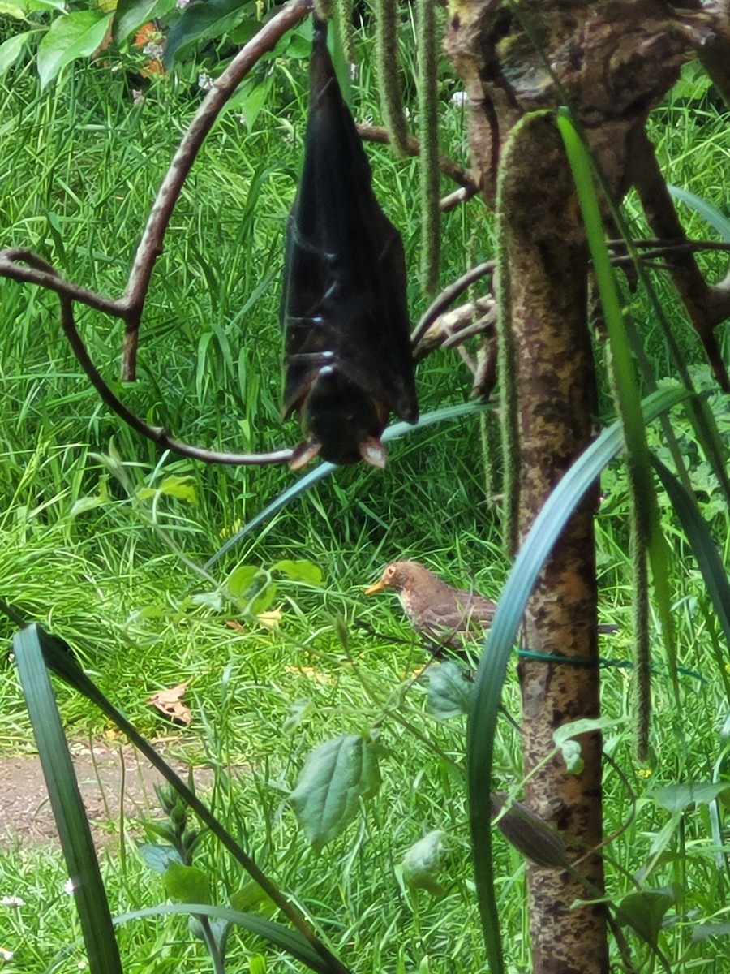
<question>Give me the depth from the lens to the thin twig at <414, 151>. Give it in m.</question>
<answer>1.40 m or so.</answer>
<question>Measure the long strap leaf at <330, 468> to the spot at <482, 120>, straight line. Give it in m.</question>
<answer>Roughly 0.32 m in a straight line.</answer>
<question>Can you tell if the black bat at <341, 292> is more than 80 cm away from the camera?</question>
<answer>yes</answer>
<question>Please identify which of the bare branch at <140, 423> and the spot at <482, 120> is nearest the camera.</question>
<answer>The nearer one is the spot at <482, 120>.</answer>
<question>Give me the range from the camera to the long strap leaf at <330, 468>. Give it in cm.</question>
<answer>Maybe 154 cm.</answer>
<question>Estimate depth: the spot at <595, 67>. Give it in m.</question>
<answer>1.29 m from the camera.</answer>
